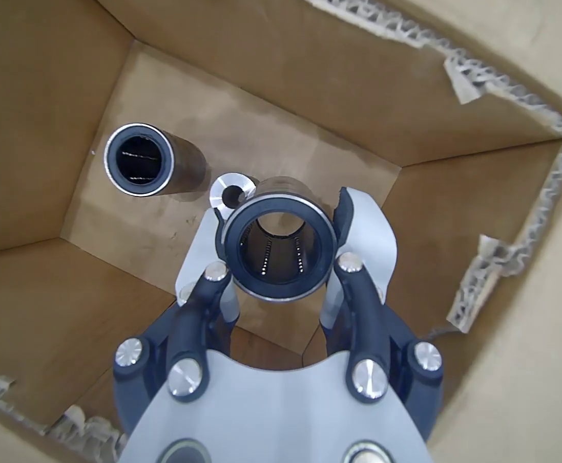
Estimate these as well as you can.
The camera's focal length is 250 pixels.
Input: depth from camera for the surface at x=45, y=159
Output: ~19.9 cm.
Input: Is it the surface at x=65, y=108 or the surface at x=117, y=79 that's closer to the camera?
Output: The surface at x=65, y=108.
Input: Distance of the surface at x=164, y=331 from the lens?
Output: ~8.4 cm.
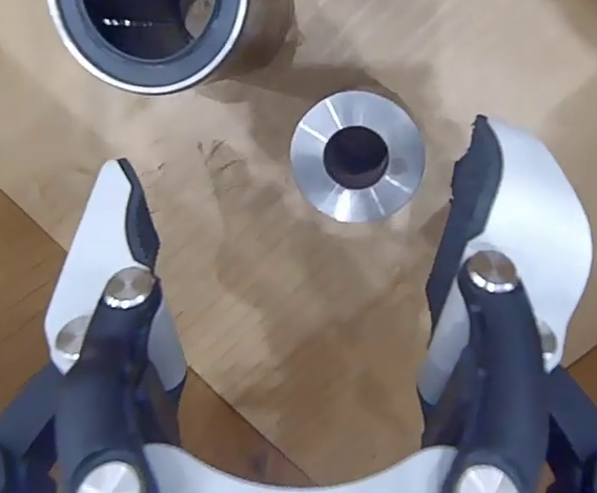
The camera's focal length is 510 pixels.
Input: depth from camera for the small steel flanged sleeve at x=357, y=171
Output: ~14.8 cm.
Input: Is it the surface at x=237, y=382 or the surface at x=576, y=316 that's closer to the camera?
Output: The surface at x=576, y=316.
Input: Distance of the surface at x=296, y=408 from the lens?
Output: ~23.3 cm.
